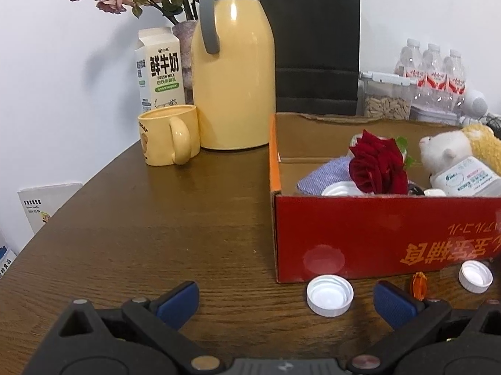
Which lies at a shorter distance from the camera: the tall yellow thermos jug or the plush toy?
In the depth comparison of the tall yellow thermos jug and the plush toy, the closer one is the plush toy.
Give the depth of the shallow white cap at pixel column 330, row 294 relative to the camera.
The camera is separated from the shallow white cap at pixel column 330, row 294 by 168 mm.
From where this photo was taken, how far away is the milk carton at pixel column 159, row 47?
The milk carton at pixel column 159, row 47 appears at a camera distance of 385 mm.
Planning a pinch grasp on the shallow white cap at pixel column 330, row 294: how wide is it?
For the shallow white cap at pixel column 330, row 294, the width is 29 mm.
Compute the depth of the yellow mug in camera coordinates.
The yellow mug sits 343 mm from the camera.
